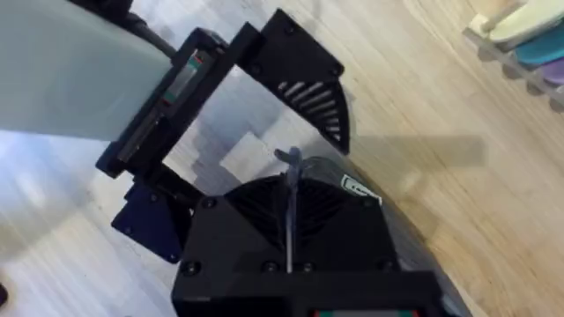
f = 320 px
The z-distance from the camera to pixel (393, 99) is 30.9 cm.
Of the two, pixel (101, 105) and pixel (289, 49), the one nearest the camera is pixel (101, 105).
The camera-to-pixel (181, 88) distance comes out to 17.3 cm.
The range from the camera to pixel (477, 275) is 30.2 cm.
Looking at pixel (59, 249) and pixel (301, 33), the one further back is pixel (59, 249).
